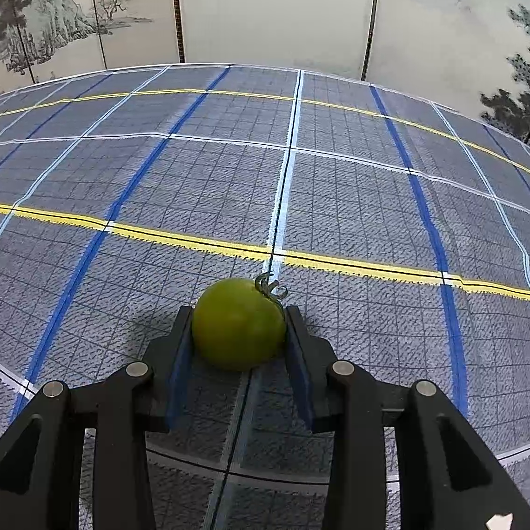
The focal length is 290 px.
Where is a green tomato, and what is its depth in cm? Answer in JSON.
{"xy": [238, 323], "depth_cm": 9.6}
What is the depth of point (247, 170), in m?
0.199
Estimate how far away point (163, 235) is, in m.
0.162
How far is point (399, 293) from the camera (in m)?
0.132
